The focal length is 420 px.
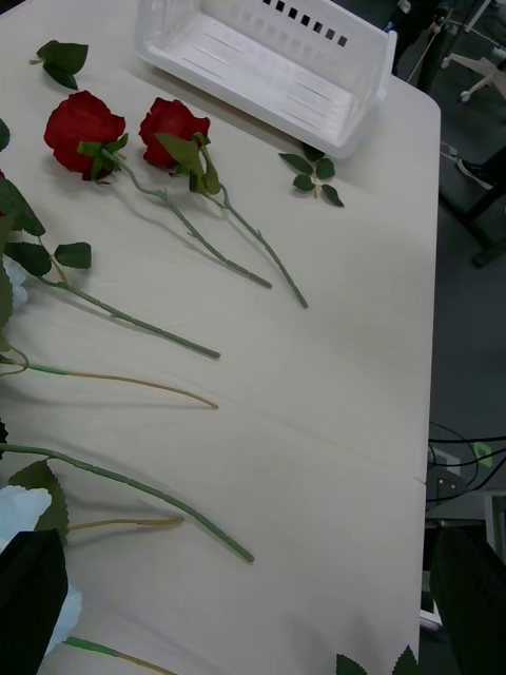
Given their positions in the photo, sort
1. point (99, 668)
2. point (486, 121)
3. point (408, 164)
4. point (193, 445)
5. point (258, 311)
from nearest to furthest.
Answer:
1. point (99, 668)
2. point (193, 445)
3. point (258, 311)
4. point (408, 164)
5. point (486, 121)

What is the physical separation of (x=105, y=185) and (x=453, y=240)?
2022 millimetres

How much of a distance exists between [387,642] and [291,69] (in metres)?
0.866

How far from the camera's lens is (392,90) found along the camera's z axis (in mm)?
884

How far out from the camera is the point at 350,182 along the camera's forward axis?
0.664m

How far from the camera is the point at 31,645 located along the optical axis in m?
0.088

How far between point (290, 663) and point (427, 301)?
0.465 metres

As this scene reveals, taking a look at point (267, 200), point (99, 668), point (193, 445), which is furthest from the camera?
point (267, 200)

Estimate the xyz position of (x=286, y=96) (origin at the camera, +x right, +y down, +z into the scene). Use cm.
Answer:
(6.1, -41.7, 70.8)

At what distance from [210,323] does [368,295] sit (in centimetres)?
23.0

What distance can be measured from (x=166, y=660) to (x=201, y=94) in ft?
2.335

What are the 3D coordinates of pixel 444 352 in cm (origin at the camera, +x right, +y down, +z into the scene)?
(79.5, 6.2, 169.3)

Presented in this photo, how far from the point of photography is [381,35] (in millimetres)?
707

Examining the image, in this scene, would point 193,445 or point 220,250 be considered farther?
point 220,250

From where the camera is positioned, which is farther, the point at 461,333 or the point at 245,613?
the point at 461,333

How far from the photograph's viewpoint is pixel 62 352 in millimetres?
384

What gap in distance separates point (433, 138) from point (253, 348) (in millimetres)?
677

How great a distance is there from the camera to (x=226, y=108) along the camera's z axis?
0.650 meters

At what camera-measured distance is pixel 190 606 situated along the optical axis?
32.2 cm

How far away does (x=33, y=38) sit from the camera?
22.78 inches

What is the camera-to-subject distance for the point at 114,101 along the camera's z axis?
572mm

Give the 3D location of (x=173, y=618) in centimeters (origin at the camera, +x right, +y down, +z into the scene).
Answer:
(-6.0, 21.6, 31.5)

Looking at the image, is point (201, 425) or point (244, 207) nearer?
point (201, 425)
